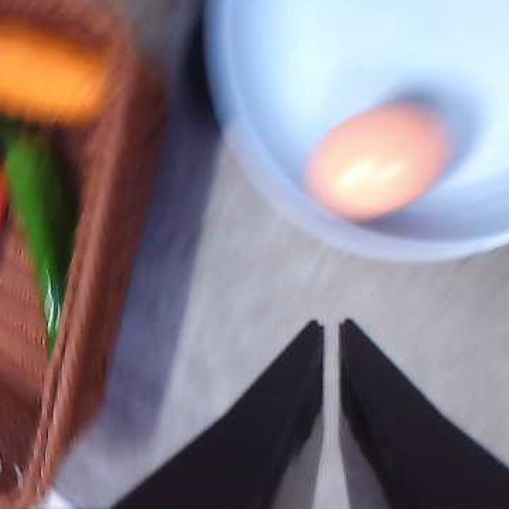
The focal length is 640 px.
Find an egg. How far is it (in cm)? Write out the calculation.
Position in the image: (378, 161)
Opposite edges: (310, 191), (446, 130)
Apparent size = √((446 - 310)² + (191 - 130)²) = 149 px
True size ≈ 6.0 cm
Distance = focal length · true size / apparent size = 640 · 6.0 / 149 = 25.8 cm
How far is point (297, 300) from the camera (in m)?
0.32
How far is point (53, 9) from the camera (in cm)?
32.1
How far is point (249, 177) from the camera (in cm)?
33.4
